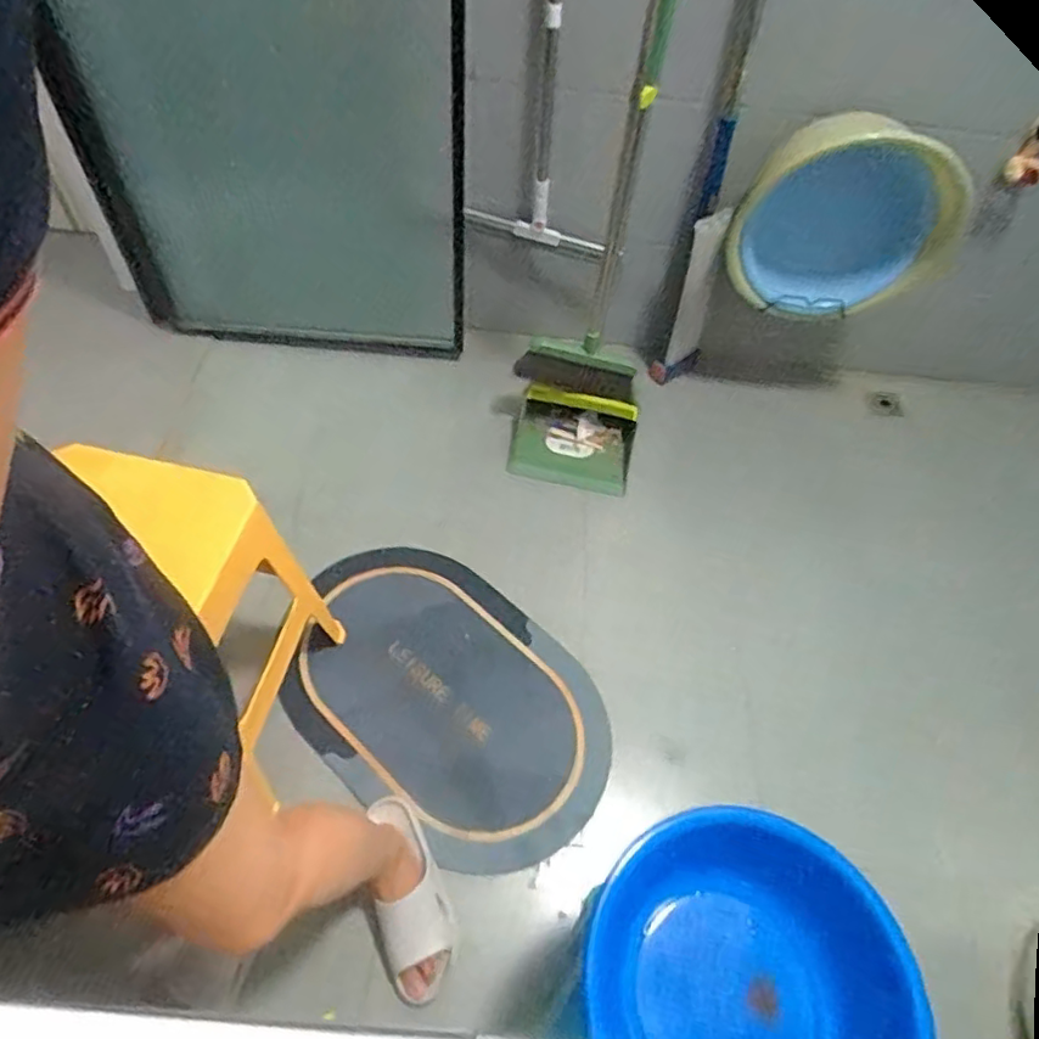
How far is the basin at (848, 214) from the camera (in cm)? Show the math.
Endpoints: (731, 218), (969, 217)
Physical size ~ 44.4 cm
Apparent size = sqrt((969 - 731)**2 + (218 - 217)**2) = 238 px
Focal length ~ 700 px
Depth = focal length * physical size / apparent size = 700 * 44.4 / 238 = 130.6 cm
